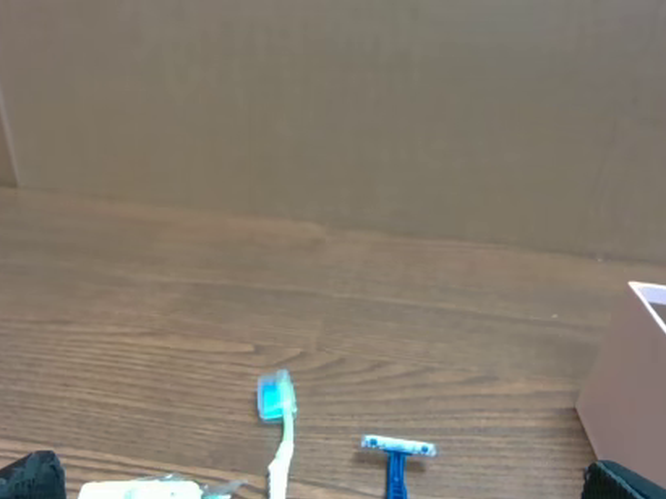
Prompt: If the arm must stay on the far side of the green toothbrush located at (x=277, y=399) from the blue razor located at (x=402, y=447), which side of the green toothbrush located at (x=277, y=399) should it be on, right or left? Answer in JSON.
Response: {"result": "left"}

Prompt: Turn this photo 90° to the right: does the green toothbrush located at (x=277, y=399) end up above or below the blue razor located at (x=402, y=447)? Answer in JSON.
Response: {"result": "above"}

